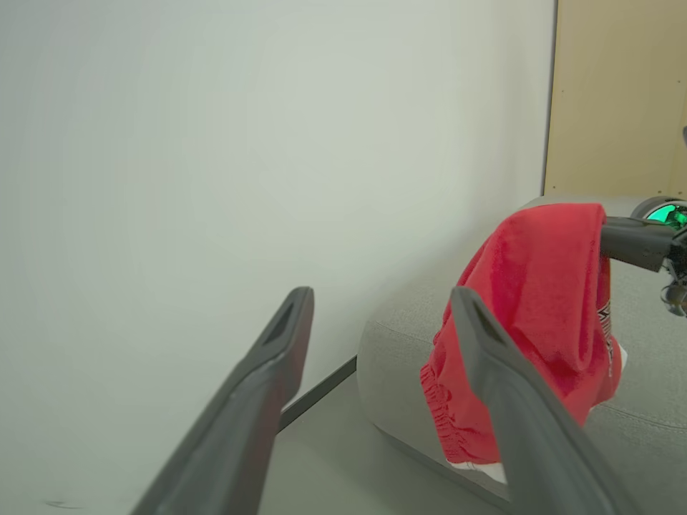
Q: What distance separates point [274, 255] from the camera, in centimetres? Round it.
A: about 78 cm
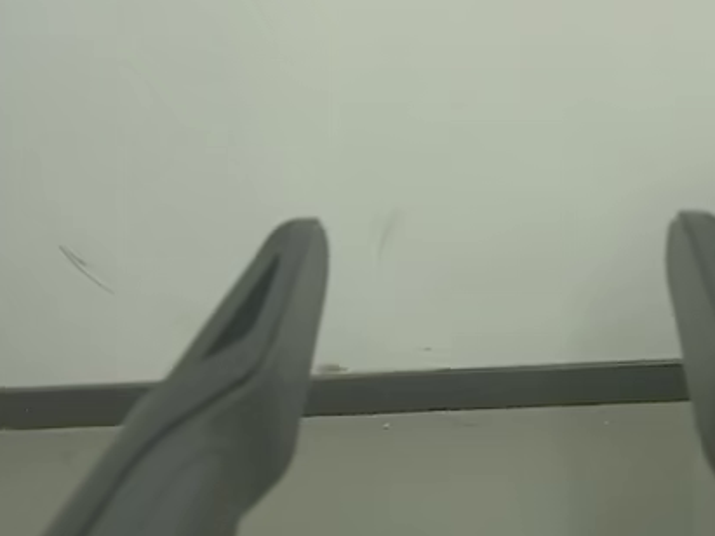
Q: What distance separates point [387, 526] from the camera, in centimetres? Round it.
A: about 71 cm
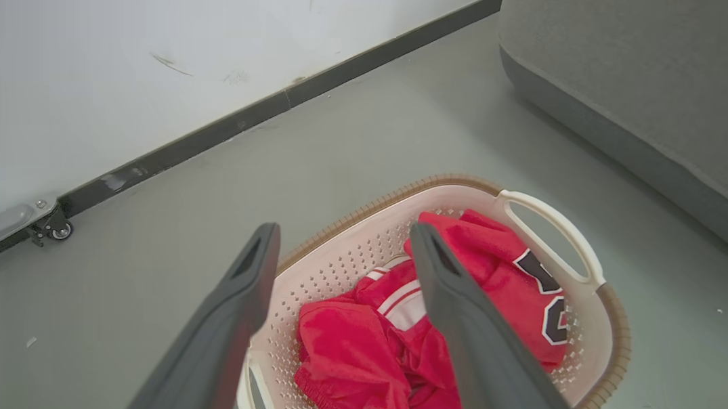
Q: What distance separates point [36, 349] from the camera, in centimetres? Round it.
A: about 45 cm
